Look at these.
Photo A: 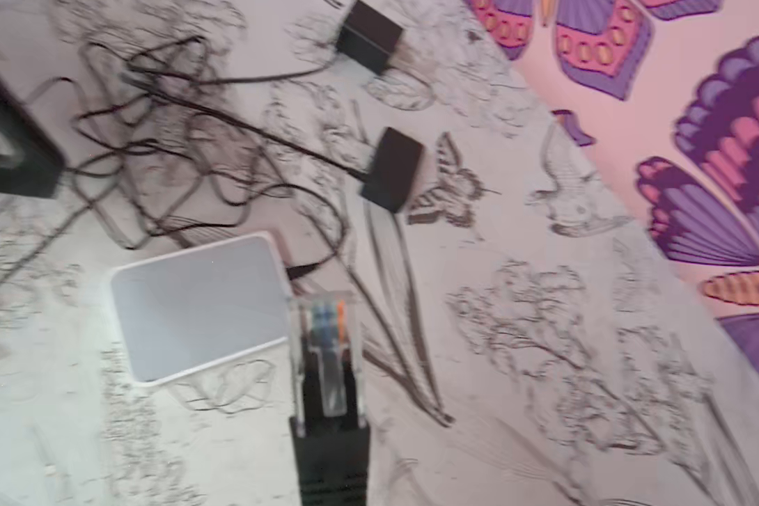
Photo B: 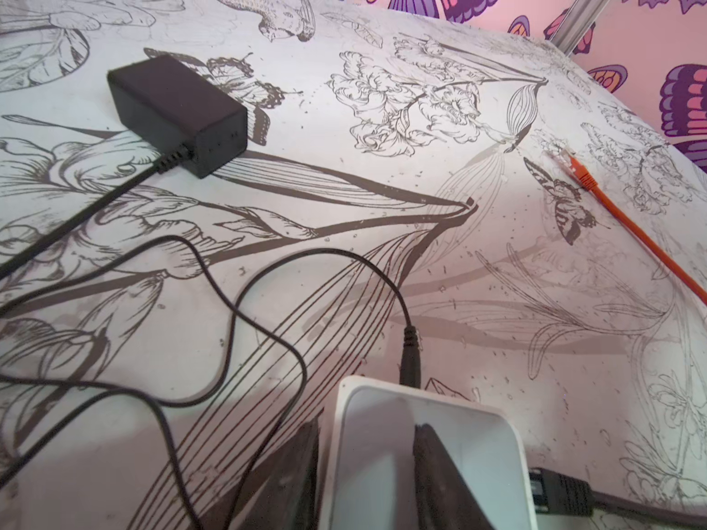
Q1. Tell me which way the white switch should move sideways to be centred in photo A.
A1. right

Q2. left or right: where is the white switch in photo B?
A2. right

